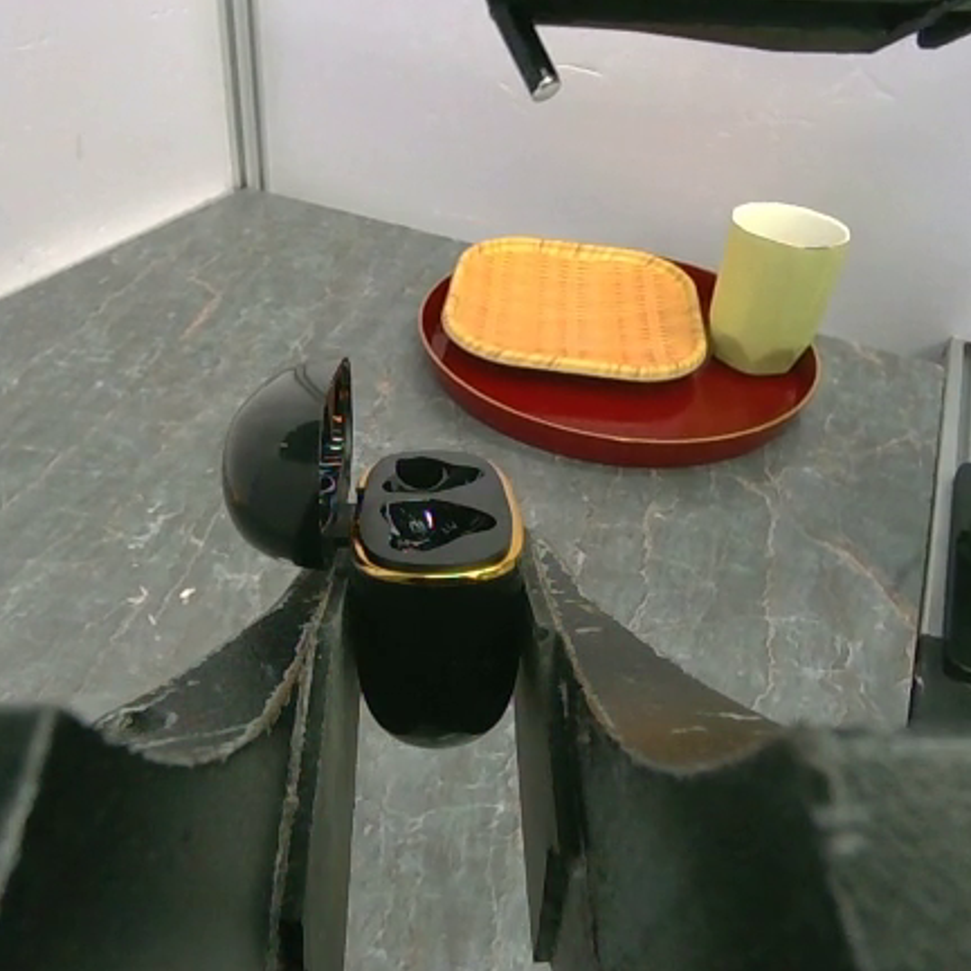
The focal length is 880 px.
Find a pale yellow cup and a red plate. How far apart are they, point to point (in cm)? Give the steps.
Pale yellow cup: at (783, 261), depth ≈ 60.3 cm
Red plate: at (706, 416), depth ≈ 62.1 cm
Gap in the image plane ≈ 11.6 cm
Depth gap = 62.1 − 60.3 = 1.8 cm
Total distance = √(gap in the image plane² + depth gap²) = √(11.6² + 1.8²) = 11.7 cm
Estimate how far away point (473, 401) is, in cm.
59.9
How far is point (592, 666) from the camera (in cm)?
9.2
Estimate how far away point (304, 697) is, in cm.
8.5
